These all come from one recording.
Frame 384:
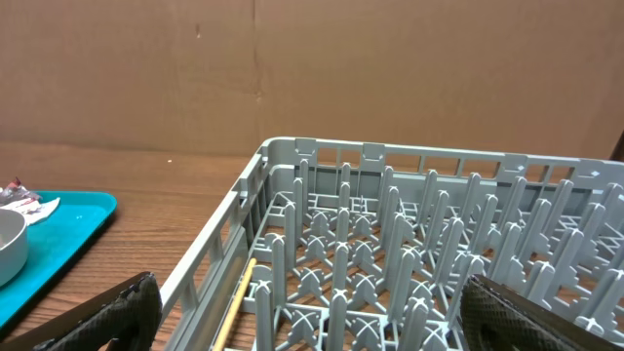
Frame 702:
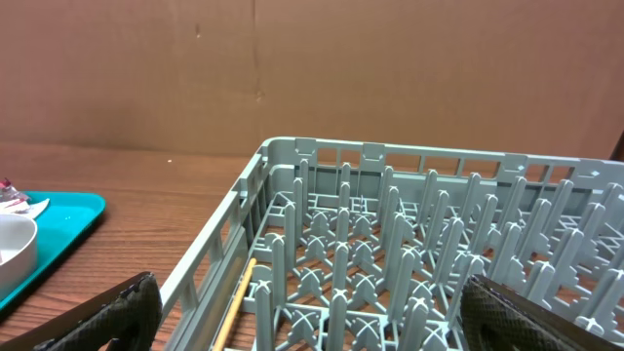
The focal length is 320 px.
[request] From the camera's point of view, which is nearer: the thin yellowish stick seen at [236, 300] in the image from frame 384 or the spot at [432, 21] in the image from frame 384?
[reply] the thin yellowish stick seen at [236, 300] in the image from frame 384
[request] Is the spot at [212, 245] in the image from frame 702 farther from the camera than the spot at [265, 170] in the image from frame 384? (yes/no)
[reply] no
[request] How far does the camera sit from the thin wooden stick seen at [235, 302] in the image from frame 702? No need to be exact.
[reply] 28 centimetres
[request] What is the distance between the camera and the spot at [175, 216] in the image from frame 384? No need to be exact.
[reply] 44 centimetres
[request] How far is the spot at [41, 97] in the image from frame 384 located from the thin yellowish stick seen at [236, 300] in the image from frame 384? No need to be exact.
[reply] 64 centimetres
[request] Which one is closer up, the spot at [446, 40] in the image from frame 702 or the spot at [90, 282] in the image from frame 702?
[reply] the spot at [90, 282] in the image from frame 702
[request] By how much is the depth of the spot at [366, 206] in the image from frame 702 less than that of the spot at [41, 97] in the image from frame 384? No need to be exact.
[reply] 18 centimetres
